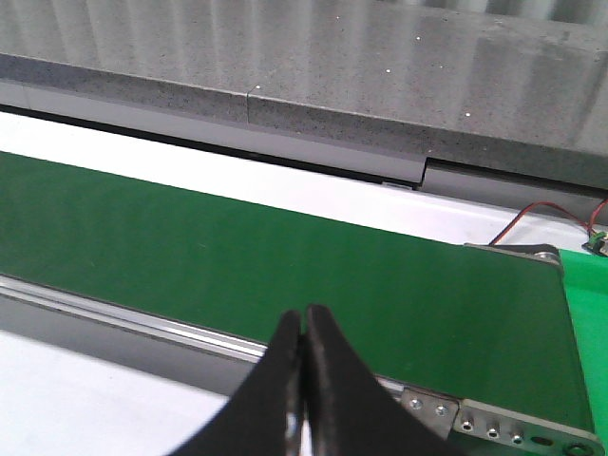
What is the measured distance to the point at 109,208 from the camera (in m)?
0.423

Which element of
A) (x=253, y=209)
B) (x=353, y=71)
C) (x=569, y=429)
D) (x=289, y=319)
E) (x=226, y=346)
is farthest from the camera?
(x=353, y=71)

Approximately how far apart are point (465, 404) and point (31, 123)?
68.7 cm

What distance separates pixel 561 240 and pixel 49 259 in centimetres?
51.1

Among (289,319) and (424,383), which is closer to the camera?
(289,319)

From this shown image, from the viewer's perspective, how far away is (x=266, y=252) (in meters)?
0.384

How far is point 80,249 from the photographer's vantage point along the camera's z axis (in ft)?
1.239

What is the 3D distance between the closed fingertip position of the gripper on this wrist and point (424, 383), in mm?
203

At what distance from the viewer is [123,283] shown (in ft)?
1.143

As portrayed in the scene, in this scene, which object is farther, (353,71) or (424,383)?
(353,71)

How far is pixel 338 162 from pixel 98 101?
0.345m

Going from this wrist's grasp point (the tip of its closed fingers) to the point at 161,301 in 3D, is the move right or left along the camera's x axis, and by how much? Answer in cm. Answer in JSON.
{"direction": "left", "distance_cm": 10.3}

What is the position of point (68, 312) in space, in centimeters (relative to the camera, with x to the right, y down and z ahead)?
(-17.2, 7.0, 34.9)

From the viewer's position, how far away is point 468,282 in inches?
14.42

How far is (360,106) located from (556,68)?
0.367 meters

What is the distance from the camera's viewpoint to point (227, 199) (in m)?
0.438

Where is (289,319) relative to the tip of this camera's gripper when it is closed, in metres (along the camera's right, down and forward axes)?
(-0.006, -0.009, -0.011)

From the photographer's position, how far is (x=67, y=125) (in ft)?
2.267

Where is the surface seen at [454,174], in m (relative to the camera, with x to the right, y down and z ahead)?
(0.188, -0.052, 0.573)

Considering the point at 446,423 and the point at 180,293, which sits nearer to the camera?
the point at 446,423

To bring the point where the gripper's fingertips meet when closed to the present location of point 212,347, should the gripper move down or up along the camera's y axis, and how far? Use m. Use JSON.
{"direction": "down", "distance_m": 0.058}

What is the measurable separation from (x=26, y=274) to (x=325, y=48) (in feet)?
1.828

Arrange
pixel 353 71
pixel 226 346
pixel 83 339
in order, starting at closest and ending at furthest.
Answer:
pixel 226 346, pixel 83 339, pixel 353 71

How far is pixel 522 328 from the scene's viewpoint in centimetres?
33.2

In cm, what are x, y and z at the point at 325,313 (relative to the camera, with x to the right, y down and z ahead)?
(0.6, 2.2, 10.6)

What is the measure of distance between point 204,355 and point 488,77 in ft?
1.855

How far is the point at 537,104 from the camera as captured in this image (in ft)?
1.970
